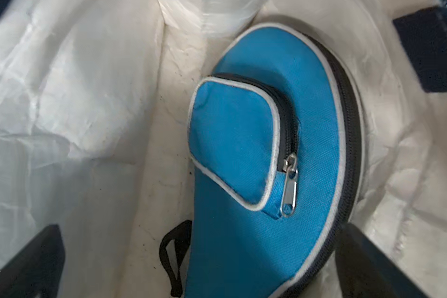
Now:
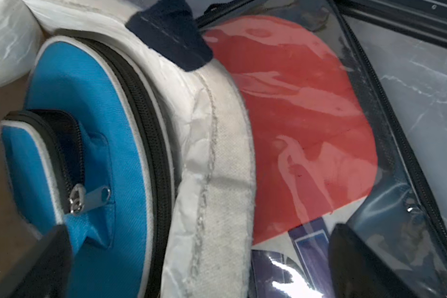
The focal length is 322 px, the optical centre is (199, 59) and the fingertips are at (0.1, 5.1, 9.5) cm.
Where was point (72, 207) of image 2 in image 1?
[285, 168]
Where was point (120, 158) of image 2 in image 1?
[312, 145]
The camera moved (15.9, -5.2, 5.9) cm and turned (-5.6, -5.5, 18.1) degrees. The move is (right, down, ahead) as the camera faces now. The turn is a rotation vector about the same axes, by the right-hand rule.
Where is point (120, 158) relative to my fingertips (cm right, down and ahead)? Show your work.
Same point in image 1: (312, 145)
Lens distortion: small
Corrected for the turn = (312, 145) rotated by (5.6, 5.5, -18.1) degrees = (363, 70)
Parallax in x = 363 - 120 = 243 px
Pixels from centre = 363 - 199 = 164 px
Depth = (focal length * move right - pixels from centre * move ahead) / parallax = (322 * 15.9 - 164 * 5.9) / 243 = (5119.8 - 967.6) / 243 = 4152.2 / 243 = 17.1 cm
Right of the camera ≈ -4.2 cm
Down from the camera ≈ 4.9 cm
Offset = (right, down, depth) - fingertips = (-4.2, 4.9, 17.1) - (0.1, 5.1, 9.5) = (-4.3, -0.2, 7.6) cm
Between the fingers? no
